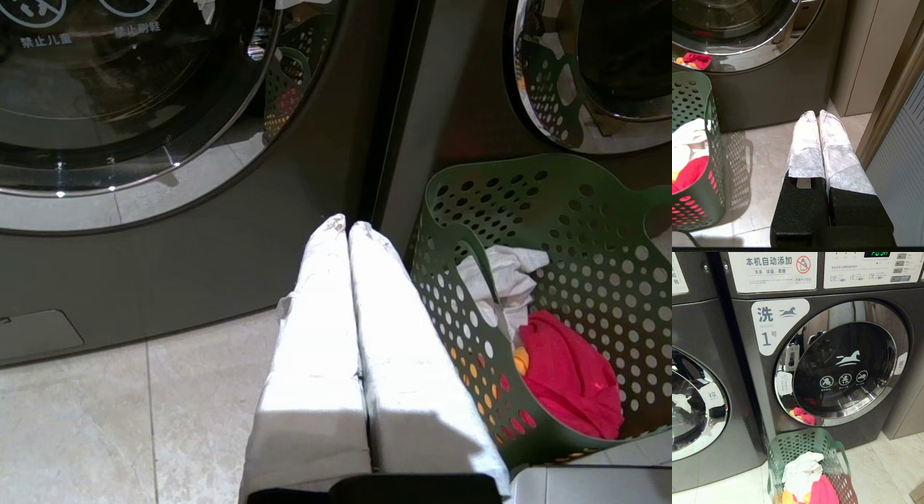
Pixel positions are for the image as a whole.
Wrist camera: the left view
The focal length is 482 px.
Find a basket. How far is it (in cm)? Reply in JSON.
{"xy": [566, 213], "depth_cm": 69.6}
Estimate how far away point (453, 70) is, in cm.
52.9
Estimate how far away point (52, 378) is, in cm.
76.7
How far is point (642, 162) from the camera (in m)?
0.72
